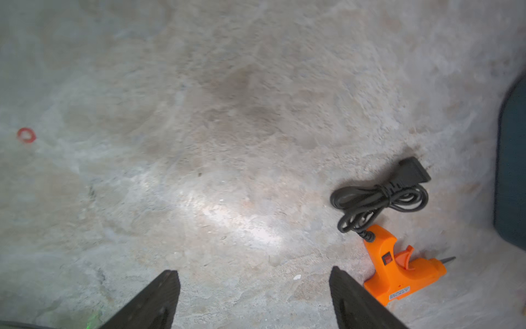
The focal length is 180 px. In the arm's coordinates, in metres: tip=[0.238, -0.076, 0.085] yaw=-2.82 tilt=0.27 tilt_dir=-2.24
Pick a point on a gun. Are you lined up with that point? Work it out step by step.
Gun: pixel (398, 268)
Going straight down, the gripper lands at: (236, 206)
Gap right in the picture ≈ 0.183 m
Gap up in the picture ≈ -0.086 m
Picture right, in the arm's axes = (cos(yaw), sin(yaw)) = (cos(-2.82), sin(-2.82)) = (-0.949, -0.316)
Picture up, in the arm's axes = (-sin(yaw), cos(yaw)) = (0.316, -0.949)
Move = gap right * picture right + gap up * picture up = 0.183 * (-0.949, -0.316) + (-0.086) * (0.316, -0.949) = (-0.201, 0.024) m
Target = tip + move = (0.238, -0.076) + (-0.201, 0.024) = (0.037, -0.052) m
Distance to move = sqrt((-0.201)^2 + 0.024^2) = 0.202 m
Lined up (within 0.02 m)? 0.202 >= 0.02, so no
